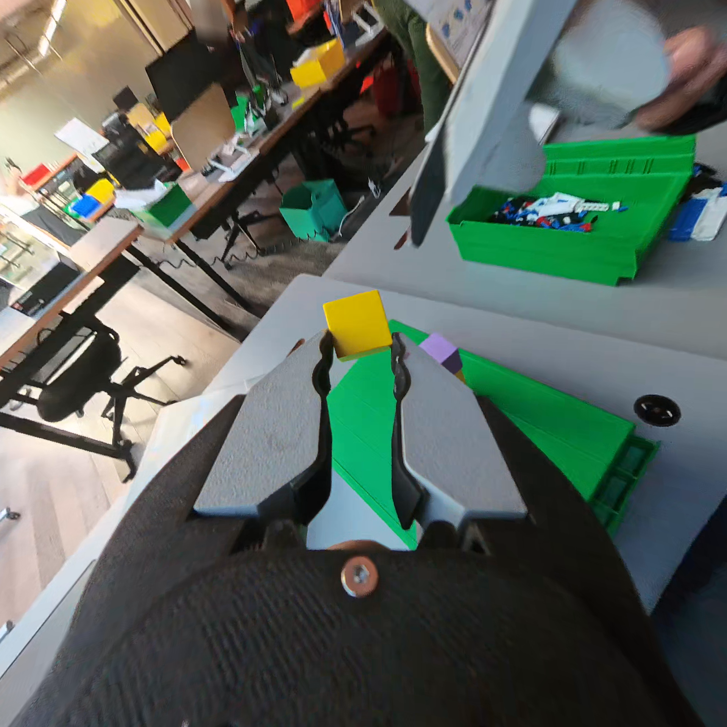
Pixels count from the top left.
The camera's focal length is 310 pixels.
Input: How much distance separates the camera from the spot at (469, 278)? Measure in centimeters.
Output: 59.5 centimeters
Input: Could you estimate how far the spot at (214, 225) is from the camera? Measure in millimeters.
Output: 1612 millimeters
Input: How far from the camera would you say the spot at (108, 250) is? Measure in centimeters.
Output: 133.8 centimeters
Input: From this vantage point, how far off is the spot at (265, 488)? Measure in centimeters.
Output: 6.7 centimeters
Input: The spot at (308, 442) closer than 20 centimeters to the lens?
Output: Yes
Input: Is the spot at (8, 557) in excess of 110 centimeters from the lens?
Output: Yes
